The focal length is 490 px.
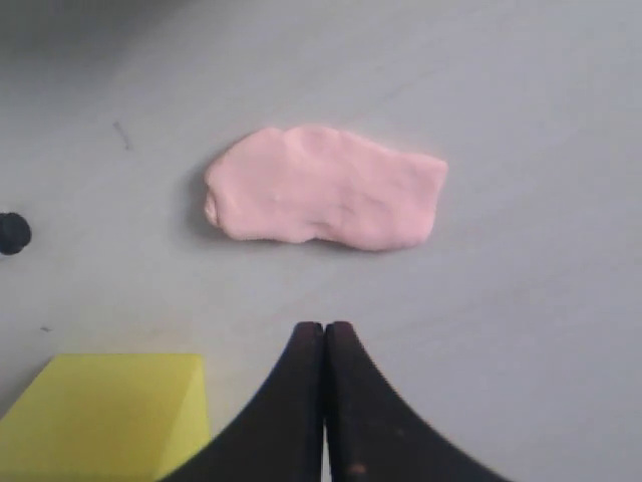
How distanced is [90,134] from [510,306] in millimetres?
169

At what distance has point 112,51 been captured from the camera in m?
0.166

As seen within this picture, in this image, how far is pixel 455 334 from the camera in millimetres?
199

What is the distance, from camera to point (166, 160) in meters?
0.178

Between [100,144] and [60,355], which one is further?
[60,355]

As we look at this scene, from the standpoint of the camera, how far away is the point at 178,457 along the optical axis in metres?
0.168

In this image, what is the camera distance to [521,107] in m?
0.171

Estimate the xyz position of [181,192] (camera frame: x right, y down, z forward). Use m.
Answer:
(-0.051, -0.011, 0.182)

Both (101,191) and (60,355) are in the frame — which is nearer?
(101,191)

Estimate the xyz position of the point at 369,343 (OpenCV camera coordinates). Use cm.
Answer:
(2.0, 4.9, 20.1)

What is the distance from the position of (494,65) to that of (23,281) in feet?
0.627

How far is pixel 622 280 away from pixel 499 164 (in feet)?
0.226

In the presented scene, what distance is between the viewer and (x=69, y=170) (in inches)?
7.07

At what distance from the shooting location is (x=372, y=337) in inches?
7.88

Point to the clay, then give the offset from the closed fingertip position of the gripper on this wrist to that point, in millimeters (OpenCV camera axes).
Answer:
(327,199), offset (1, -42, 52)

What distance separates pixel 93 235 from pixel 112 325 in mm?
39

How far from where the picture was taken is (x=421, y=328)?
0.199 m
